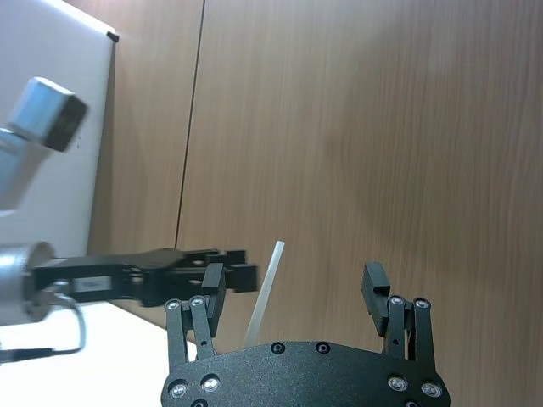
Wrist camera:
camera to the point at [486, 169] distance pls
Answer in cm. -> Approximately 34.3 centimetres
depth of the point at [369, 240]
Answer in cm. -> Approximately 41.6 centimetres
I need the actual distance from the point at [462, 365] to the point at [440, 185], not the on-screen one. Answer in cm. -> Approximately 19.3 centimetres
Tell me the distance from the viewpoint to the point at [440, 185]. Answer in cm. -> Approximately 36.9 centimetres
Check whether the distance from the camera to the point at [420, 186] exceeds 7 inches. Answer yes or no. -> Yes
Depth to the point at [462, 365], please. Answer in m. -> Approximately 0.346 metres
